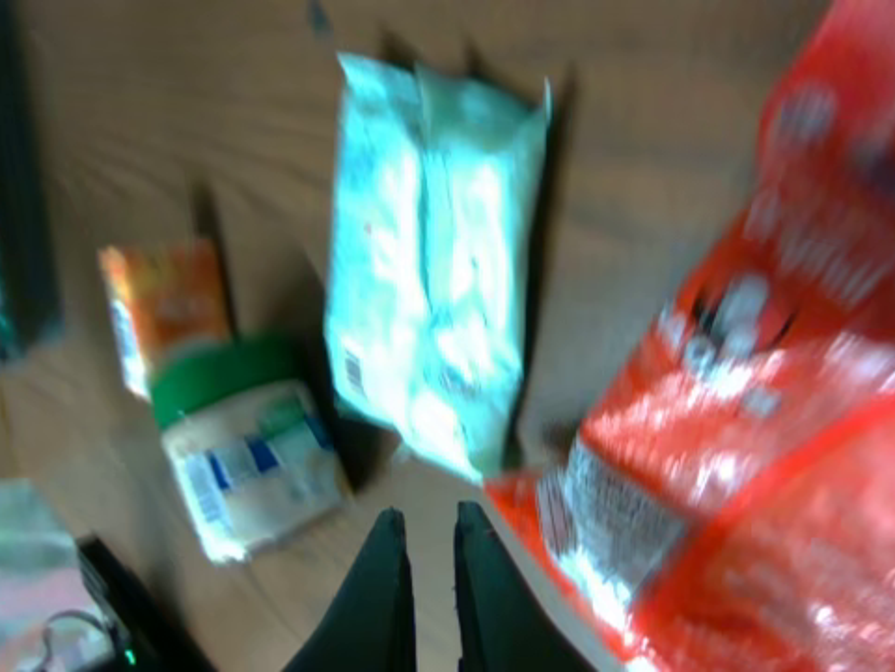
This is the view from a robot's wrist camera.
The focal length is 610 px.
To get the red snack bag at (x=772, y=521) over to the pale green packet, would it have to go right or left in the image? Left
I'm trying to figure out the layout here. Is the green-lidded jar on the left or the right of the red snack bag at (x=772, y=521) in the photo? Left
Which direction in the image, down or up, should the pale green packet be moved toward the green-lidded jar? Down
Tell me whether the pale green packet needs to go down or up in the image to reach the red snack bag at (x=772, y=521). Down
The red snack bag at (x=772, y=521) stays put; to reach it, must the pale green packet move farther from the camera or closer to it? Closer
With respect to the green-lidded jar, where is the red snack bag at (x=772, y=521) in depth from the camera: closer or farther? Closer
